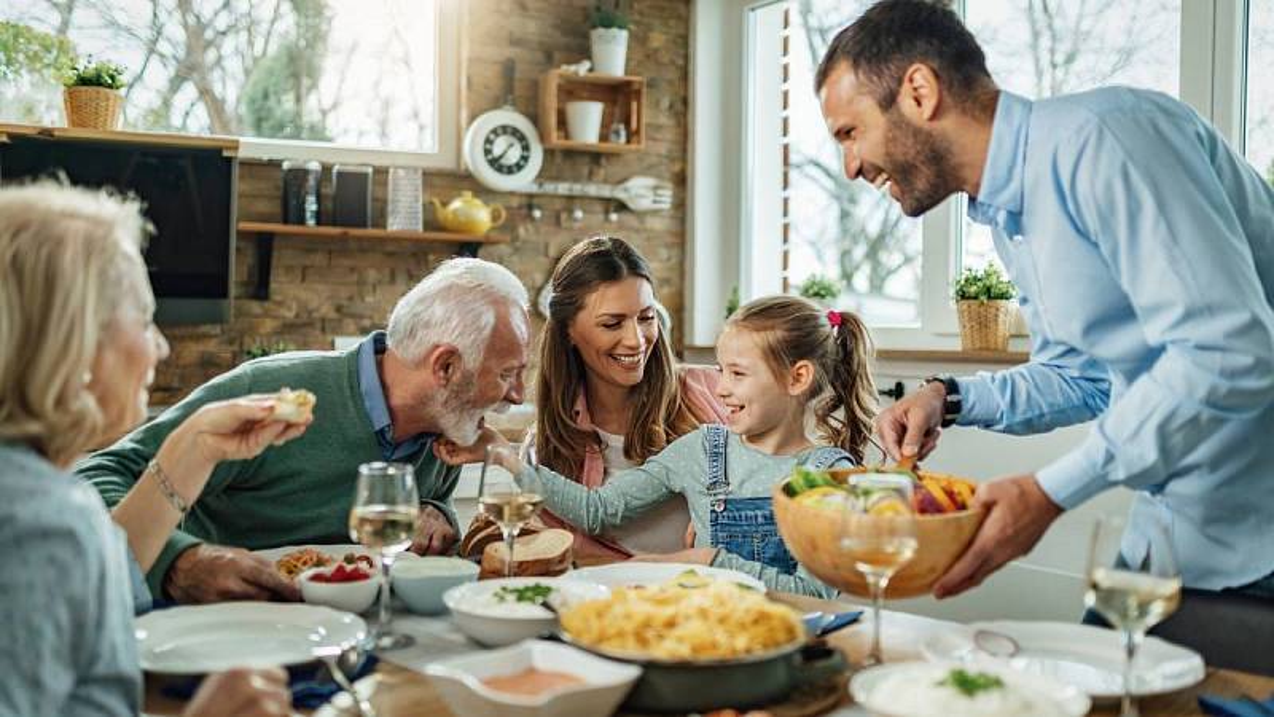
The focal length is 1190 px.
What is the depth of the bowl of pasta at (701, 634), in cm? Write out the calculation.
Opposite edges: (560, 638), (807, 623)
Physical span ≈ 25.1 cm
Apparent span = √((807 - 560)² + (638 - 623)²) = 247 px
Distance from the camera = focal length × physical span / apparent span = 1190 × 25.1 / 247 = 120.9 cm
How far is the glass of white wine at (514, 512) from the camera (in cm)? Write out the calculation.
Opposite edges: (489, 429), (510, 576)
Physical span ≈ 20.3 cm
Apparent span = √((510 - 489)² + (576 - 429)²) = 148 px
Distance from the camera = focal length × physical span / apparent span = 1190 × 20.3 / 148 = 163.2 cm
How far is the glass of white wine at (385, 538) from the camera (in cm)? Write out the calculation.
Opposite edges: (387, 463), (376, 649)
Physical span ≈ 22.3 cm
Apparent span = √((387 - 376)² + (649 - 463)²) = 186 px
Distance from the camera = focal length × physical span / apparent span = 1190 × 22.3 / 186 = 142.7 cm
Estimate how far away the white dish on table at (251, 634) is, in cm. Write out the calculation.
Opposite edges: (139, 645), (367, 627)
Physical span ≈ 27.8 cm
Apparent span = √((367 - 139)² + (645 - 627)²) = 229 px
Distance from the camera = focal length × physical span / apparent span = 1190 × 27.8 / 229 = 144.5 cm
